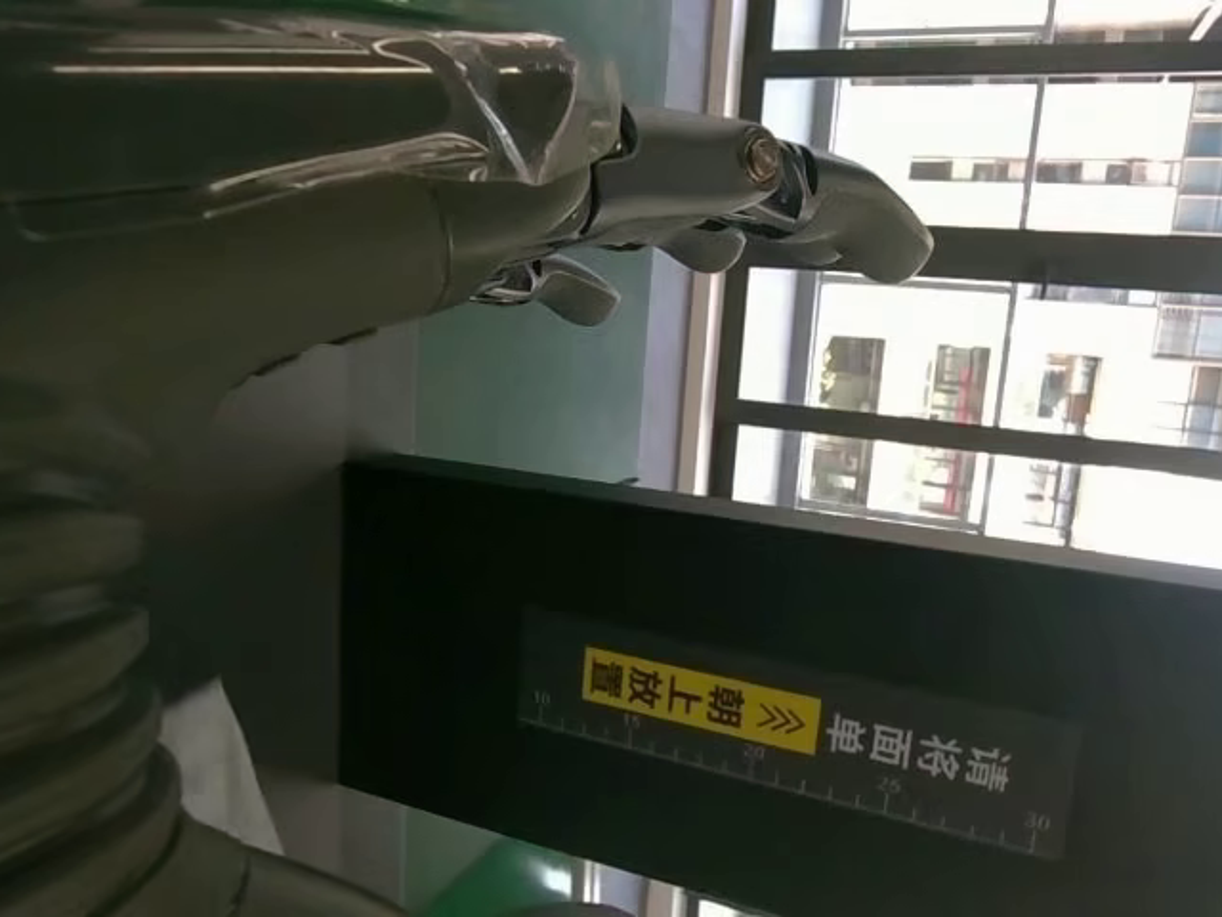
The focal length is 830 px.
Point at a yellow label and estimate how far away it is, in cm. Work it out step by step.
Position in the image: (722, 705)
Edge pixels: (582, 673), (818, 728)
Span in the image = sqrt((818 - 582)**2 + (728 - 673)**2) = 242 px
Actual span ~ 9.2 cm
Depth = focal length * actual span / span in the image = 830 * 9.2 / 242 = 31.6 cm
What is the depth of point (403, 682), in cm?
34.5
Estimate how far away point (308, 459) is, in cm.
32.9
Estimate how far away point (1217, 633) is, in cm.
23.9
